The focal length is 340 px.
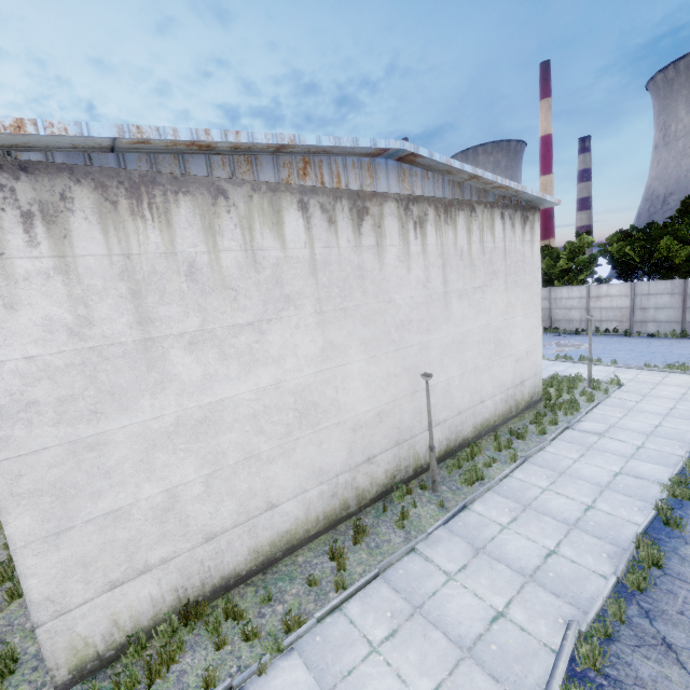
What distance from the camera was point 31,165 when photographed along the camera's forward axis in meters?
4.81

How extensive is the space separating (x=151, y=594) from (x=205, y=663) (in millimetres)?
1467

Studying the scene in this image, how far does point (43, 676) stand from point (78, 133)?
856cm

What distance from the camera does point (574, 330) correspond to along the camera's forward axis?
28.4 metres

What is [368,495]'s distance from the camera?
29.8 ft

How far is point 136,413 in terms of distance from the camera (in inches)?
228

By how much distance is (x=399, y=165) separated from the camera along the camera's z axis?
29.3 ft

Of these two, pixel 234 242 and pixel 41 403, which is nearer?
pixel 41 403

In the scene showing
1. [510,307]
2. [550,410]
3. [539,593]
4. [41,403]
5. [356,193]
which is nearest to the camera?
[41,403]

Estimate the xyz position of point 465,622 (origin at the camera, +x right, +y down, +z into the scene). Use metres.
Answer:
(2.04, 4.71, 5.85)

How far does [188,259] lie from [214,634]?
261 inches

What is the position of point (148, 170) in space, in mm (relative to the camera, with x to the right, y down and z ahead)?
(-3221, -2851, 5648)

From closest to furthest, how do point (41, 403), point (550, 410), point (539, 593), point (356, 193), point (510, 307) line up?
point (41, 403), point (539, 593), point (356, 193), point (510, 307), point (550, 410)

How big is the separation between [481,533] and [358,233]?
7480 millimetres

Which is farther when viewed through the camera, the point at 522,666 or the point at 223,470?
the point at 223,470

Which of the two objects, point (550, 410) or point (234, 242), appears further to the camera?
point (550, 410)

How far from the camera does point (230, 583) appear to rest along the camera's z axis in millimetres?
6980

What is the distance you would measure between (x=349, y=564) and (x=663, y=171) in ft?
357

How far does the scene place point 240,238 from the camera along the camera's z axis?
21.7 ft

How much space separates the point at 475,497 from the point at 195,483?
6799 mm

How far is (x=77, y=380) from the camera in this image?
528cm

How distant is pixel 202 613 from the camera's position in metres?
6.47

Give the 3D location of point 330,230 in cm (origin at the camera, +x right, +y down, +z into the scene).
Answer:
(-33, -260, 782)
